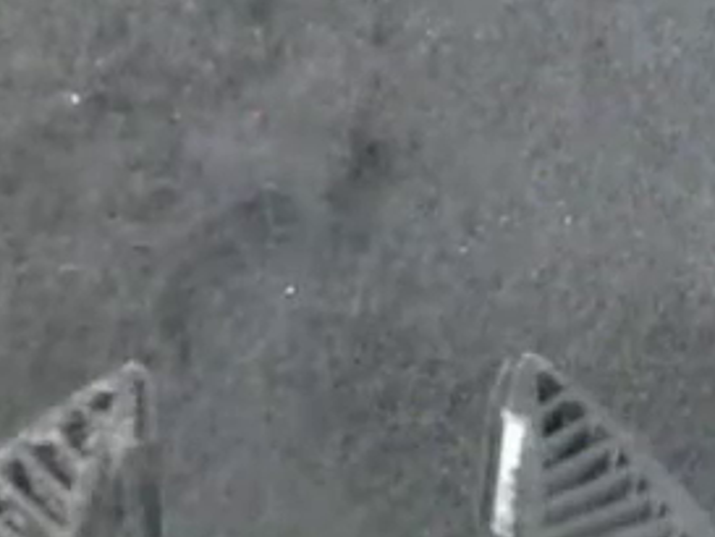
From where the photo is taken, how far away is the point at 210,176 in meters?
0.152

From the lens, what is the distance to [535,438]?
0.118 meters

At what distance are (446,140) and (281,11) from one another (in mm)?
27

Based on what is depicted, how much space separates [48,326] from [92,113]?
0.093ft

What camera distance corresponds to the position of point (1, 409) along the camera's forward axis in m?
0.151

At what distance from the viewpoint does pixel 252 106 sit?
0.153 metres

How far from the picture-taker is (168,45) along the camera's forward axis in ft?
0.503

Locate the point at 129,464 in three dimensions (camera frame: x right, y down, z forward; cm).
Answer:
(-2.3, 2.0, 11.7)

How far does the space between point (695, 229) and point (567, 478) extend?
50mm

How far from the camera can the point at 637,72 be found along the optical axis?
0.152 m

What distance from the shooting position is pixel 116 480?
0.377ft

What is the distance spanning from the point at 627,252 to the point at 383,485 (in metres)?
0.042

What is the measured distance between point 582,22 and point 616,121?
0.52 inches

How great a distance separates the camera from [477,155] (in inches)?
5.96

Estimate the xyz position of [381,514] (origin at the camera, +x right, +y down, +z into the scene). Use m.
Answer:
(0.003, 0.031, 0.149)

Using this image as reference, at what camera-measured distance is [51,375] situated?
0.496 feet

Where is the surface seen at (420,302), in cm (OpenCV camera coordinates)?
(0.8, 0.4, 15.1)

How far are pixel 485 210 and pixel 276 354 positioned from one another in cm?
3.2
